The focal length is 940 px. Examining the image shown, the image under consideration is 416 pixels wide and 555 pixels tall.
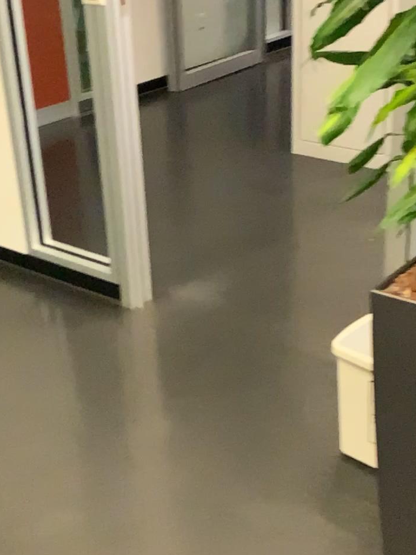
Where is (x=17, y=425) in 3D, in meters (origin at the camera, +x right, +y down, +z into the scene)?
(-0.52, 0.40, 2.53)

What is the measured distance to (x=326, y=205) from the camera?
3.95 meters

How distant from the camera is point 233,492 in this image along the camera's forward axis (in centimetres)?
223

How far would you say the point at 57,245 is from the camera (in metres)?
3.38

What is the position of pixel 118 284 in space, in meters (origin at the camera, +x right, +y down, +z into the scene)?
(-0.30, 0.02, 3.14)

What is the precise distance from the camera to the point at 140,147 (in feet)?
14.8

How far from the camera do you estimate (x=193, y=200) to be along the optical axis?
4.08m

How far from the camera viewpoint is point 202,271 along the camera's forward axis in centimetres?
339

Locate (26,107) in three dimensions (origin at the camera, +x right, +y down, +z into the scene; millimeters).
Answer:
(-636, -592, 3296)

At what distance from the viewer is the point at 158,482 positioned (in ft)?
7.48

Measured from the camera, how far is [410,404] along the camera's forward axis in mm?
1527

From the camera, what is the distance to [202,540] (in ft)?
6.82
